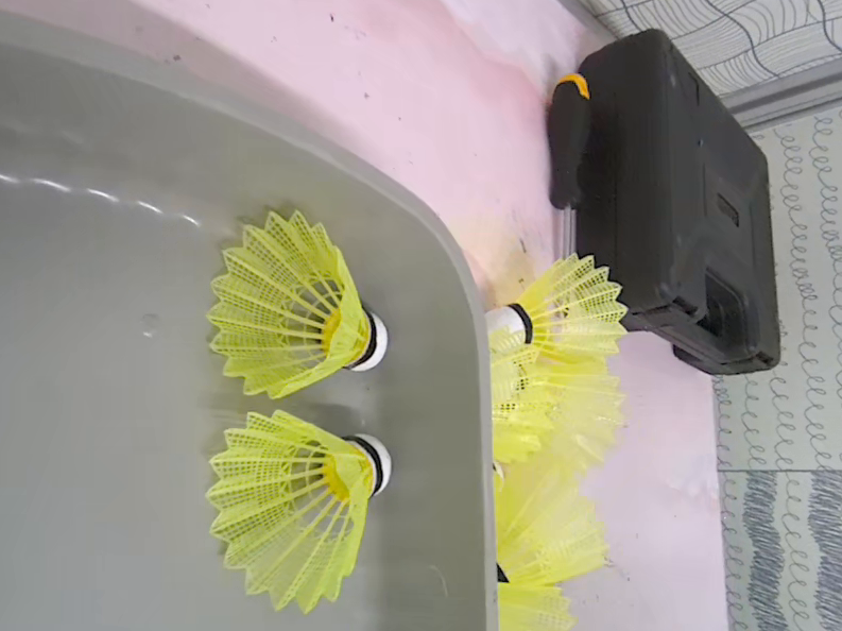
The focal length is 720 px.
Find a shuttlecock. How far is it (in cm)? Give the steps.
Position in the image: (292, 319)
Endpoints: (217, 352), (349, 273)
Size in pixels = √((349 − 217)² + (352 − 273)²) = 154 px
Physical size ≈ 6.0 cm
Distance = focal length × physical size / size in pixels = 720 × 6.0 / 154 = 28.1 cm
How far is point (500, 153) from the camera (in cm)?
44.6
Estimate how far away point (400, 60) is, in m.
0.39
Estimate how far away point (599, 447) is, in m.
0.39
